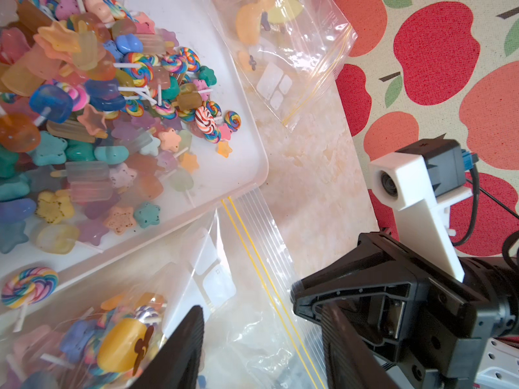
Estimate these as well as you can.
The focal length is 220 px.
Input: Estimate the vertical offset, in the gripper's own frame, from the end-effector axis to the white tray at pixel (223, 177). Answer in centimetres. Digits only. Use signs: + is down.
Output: 2.2
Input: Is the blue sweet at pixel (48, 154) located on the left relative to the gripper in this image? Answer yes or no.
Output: Yes
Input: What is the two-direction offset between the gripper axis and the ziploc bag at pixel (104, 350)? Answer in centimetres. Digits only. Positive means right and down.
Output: [-9.4, 5.2]
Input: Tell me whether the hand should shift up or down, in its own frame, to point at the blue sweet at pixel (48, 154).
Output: up
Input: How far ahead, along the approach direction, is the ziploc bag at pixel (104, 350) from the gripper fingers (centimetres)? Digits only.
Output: 1.4
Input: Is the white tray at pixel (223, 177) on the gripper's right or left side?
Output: left
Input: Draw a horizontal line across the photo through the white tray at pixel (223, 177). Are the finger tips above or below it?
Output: Below
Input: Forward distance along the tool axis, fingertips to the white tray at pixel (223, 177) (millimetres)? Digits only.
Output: 190
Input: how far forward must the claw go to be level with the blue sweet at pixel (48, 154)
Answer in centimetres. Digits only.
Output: 8.1
